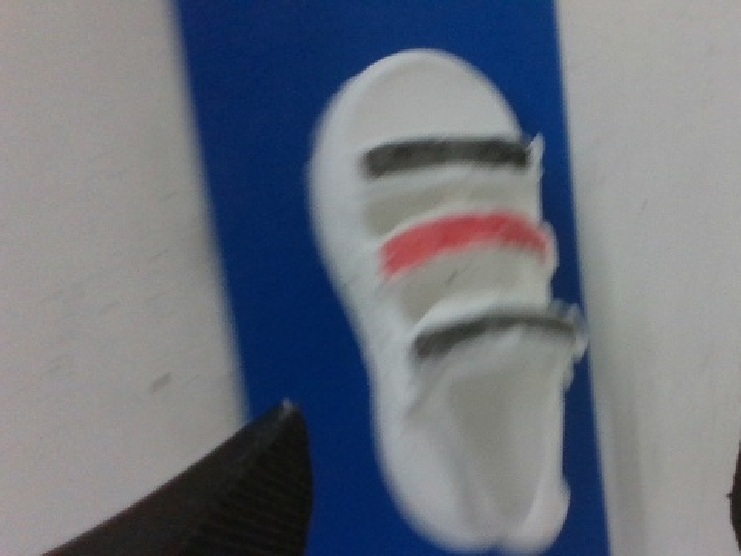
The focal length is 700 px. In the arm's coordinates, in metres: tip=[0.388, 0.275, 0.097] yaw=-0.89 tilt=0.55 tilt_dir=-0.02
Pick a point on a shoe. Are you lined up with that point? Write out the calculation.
Shoe: at (454, 340)
Where the gripper would land: (429, 427)
Error right in the image ≈ 0.004 m
Error up in the image ≈ 0.021 m
Image right, in the arm's axes = (cos(yaw), sin(yaw)) = (cos(-0.89), sin(-0.89)) = (0.629, -0.777)
Image up, in the arm's axes = (-sin(yaw), cos(yaw)) = (0.777, 0.629)
Move = error right × image right + error up × image up = 0.004 × (0.629, -0.777) + 0.021 × (0.777, 0.629) = (0.019, 0.010) m
New position = tip + move = (0.388, 0.275) + (0.019, 0.010) = (0.407, 0.285) m
Length of the move = √(0.019² + 0.010²) = 0.021 m
Lined up (within 0.02 m)? 0.021 ≥ 0.02, so no
